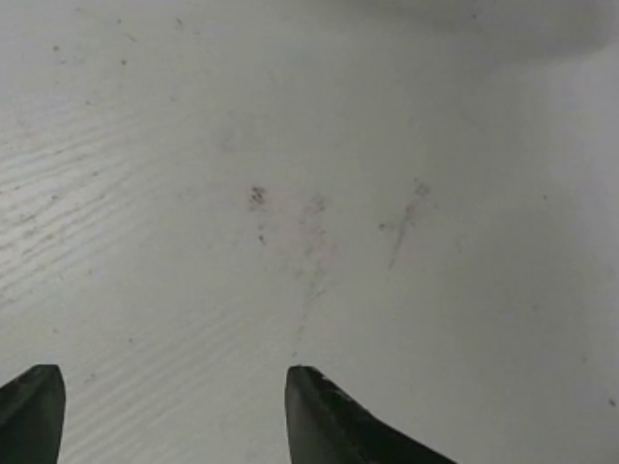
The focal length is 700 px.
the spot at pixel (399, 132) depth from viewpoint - 0.358 m
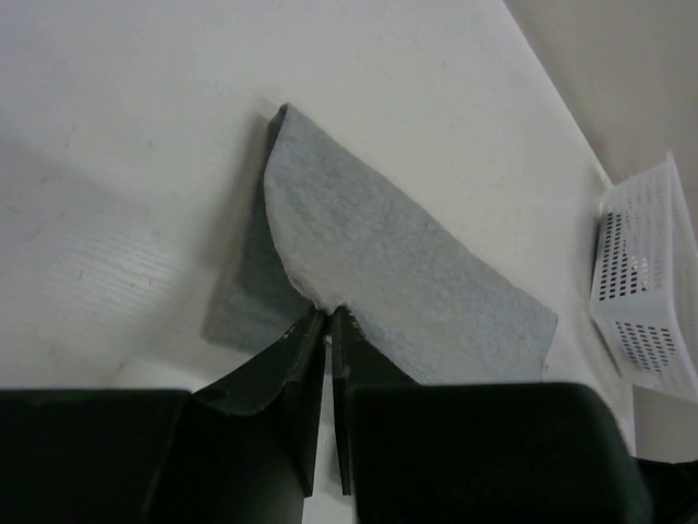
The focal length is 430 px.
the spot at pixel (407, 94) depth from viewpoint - 0.345 m
